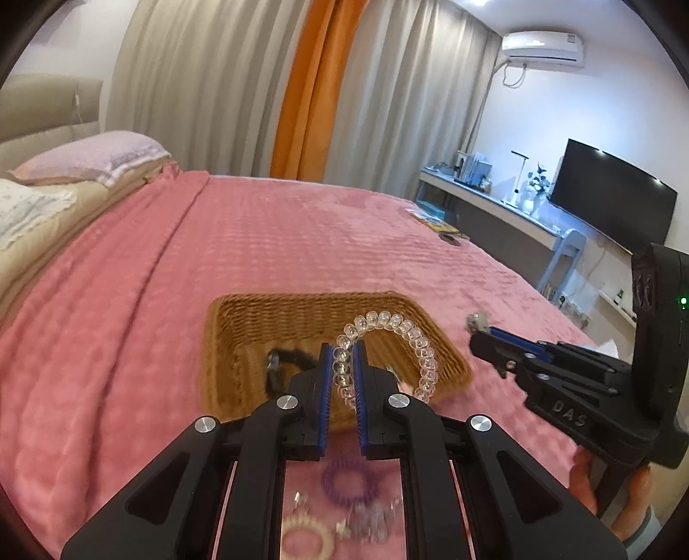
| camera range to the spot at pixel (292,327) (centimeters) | 34.6 |
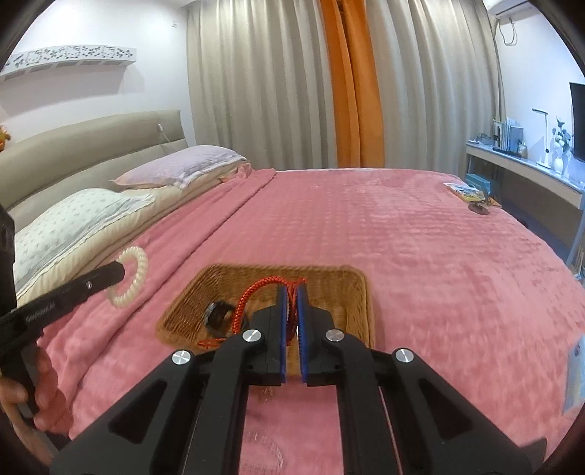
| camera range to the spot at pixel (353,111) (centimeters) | 163.6 |
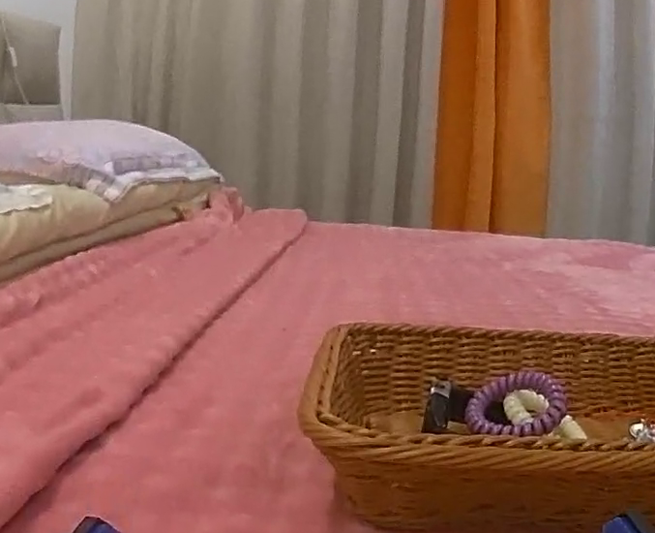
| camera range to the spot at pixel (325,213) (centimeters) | 212.5 |
